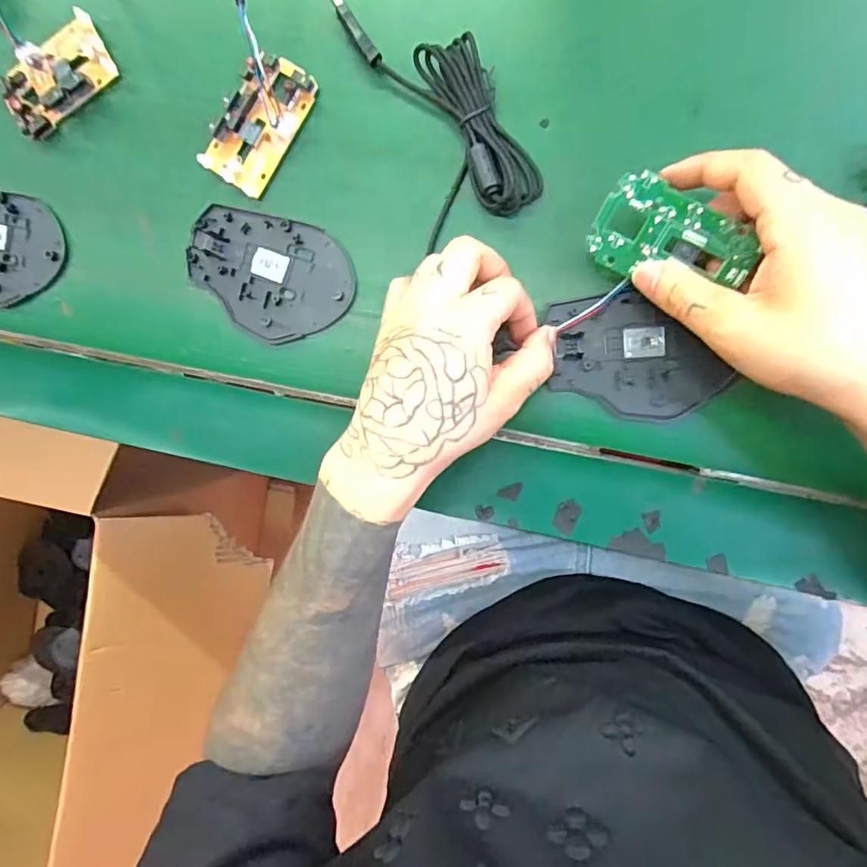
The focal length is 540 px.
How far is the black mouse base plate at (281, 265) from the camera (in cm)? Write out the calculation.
Endpoints: (188, 273), (356, 273)
Actual size ≈ 10.4 cm
Size in the image = 356 - 188 = 168 px
Depth = focal length · actual size / size in the image = 540 · 10.4 / 168 = 33.4 cm
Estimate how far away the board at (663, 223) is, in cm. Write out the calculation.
Endpoints: (601, 206), (745, 284)
Actual size ≈ 8.3 cm
Size in the image = √((745 - 601)² + (284 - 206)²) = 164 px
Depth = focal length · actual size / size in the image = 540 · 8.3 / 164 = 27.3 cm
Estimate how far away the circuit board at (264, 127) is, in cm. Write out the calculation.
Endpoints: (292, 62), (223, 181)
Actual size ≈ 8.4 cm
Size in the image = √((292 - 223)² + (181 - 62)²) = 138 px
Depth = focal length · actual size / size in the image = 540 · 8.4 / 138 = 32.9 cm
